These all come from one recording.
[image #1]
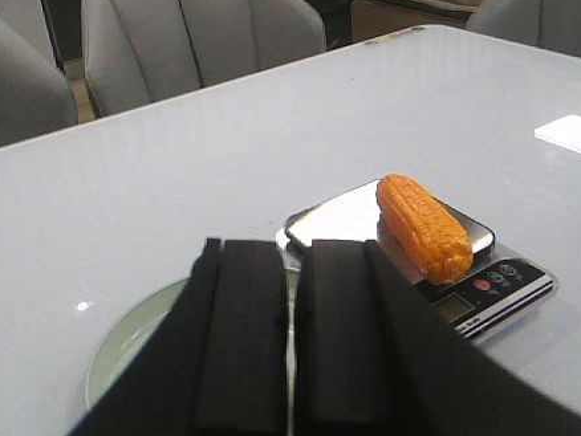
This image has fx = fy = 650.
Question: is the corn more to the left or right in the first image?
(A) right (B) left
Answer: A

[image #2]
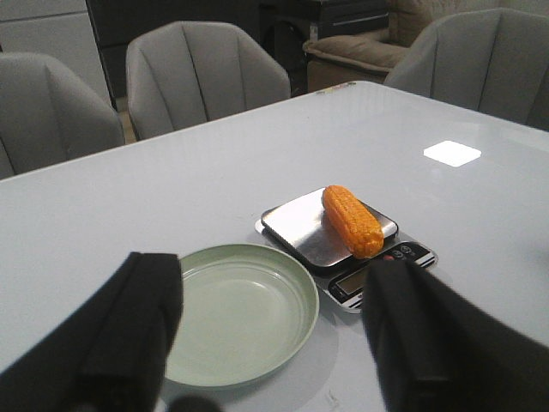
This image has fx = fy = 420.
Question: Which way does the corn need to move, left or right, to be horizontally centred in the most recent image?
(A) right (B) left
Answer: B

